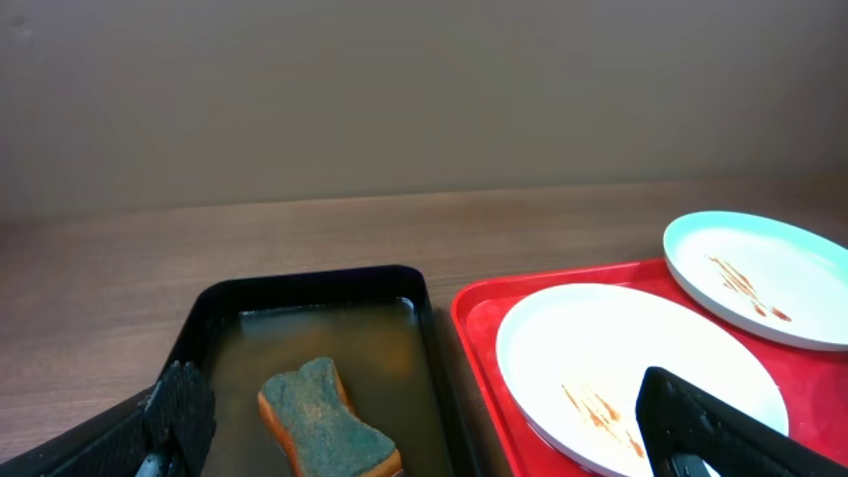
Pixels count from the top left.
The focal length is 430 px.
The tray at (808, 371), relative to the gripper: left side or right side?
Right, judging by the image.

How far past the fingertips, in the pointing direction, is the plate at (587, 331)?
Estimated 8.4 inches.

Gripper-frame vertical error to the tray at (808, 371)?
It's 6.2 inches down.

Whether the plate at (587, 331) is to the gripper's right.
yes

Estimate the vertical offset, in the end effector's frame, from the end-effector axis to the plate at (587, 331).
Shift 6.0 inches down.

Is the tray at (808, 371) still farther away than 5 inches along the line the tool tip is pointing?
yes

